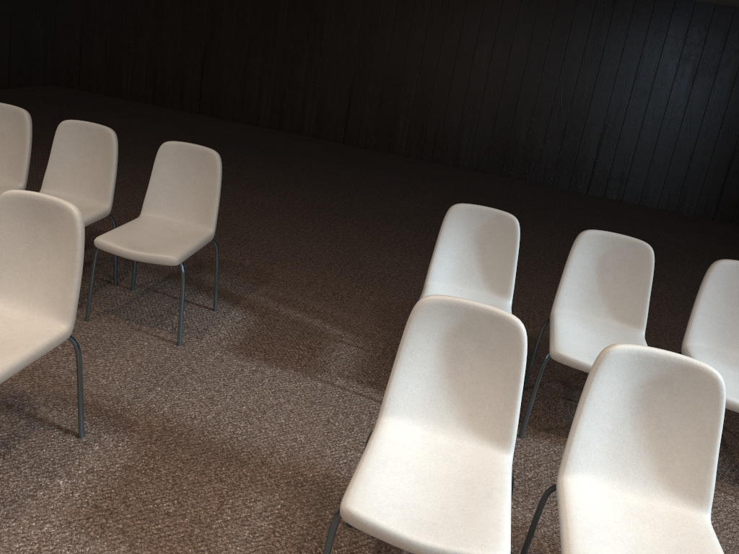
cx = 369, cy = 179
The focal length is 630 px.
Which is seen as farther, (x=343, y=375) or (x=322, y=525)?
(x=343, y=375)

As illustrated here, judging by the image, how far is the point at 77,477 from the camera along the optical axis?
221 centimetres

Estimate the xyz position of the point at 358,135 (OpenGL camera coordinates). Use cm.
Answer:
(-15, 59, -846)

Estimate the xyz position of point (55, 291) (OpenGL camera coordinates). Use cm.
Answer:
(-114, -41, -230)

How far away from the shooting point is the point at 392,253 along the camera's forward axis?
4827 millimetres

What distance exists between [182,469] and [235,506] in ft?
0.87

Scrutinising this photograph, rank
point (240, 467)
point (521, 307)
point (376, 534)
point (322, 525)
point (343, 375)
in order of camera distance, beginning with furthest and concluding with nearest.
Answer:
1. point (521, 307)
2. point (343, 375)
3. point (240, 467)
4. point (322, 525)
5. point (376, 534)

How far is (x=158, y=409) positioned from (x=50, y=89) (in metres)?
7.59

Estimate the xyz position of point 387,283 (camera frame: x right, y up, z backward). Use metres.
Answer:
(0.12, -0.70, -4.27)

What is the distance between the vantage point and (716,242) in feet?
22.0

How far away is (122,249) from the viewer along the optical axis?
3.01m

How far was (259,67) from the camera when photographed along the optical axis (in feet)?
28.1

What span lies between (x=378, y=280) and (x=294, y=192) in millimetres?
1921

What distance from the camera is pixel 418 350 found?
2.03m

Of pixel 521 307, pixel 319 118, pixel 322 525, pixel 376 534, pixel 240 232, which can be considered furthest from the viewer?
pixel 319 118

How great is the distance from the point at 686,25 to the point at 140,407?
23.3 ft

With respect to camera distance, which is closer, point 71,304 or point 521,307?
point 71,304

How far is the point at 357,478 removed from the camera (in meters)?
1.75

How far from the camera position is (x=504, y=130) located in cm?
801

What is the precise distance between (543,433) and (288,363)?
4.10 ft

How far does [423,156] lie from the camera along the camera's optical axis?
327 inches

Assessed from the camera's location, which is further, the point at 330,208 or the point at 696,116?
the point at 696,116

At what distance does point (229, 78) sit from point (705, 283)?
700cm
